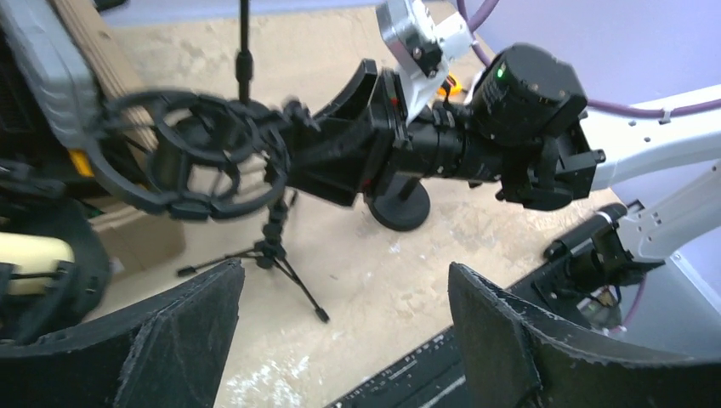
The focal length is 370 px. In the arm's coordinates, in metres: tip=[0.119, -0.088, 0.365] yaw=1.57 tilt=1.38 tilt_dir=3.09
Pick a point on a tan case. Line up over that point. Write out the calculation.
Tan case: pixel (149, 246)
Going straight down, the gripper lands at: (279, 371)
Offset right in the picture ≈ -0.162 m
Offset up in the picture ≈ 0.114 m
Picture right, in the arm's axes = (cos(yaw), sin(yaw)) = (cos(1.57), sin(1.57)) = (0.001, 1.000)
Picture up, in the arm's axes = (-sin(yaw), cos(yaw)) = (-1.000, 0.001)
Move = offset right · picture right + offset up · picture up = -0.162 · (0.001, 1.000) + 0.114 · (-1.000, 0.001) = (-0.114, -0.162) m
Target = tip + move = (0.119, -0.088) + (-0.114, -0.162) = (0.005, -0.250) m
Length of the move = √((-0.114)² + (-0.162)²) = 0.198 m
Lined up before the move (within 0.02 m)? 0.198 ≥ 0.02, so no
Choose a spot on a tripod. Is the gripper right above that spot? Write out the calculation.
Tripod: pixel (266, 252)
Going straight down, the gripper lands at: (279, 371)
Offset right in the picture ≈ -0.035 m
Offset up in the picture ≈ 0.143 m
Picture right, in the arm's axes = (cos(yaw), sin(yaw)) = (cos(1.57), sin(1.57)) = (0.001, 1.000)
Picture up, in the arm's axes = (-sin(yaw), cos(yaw)) = (-1.000, 0.001)
Move = offset right · picture right + offset up · picture up = -0.035 · (0.001, 1.000) + 0.143 · (-1.000, 0.001) = (-0.143, -0.035) m
Target = tip + move = (0.119, -0.088) + (-0.143, -0.035) = (-0.024, -0.123) m
Length of the move = √((-0.143)² + (-0.035)²) = 0.147 m
Lined up (within 0.02 m)? 0.147 ≥ 0.02, so no
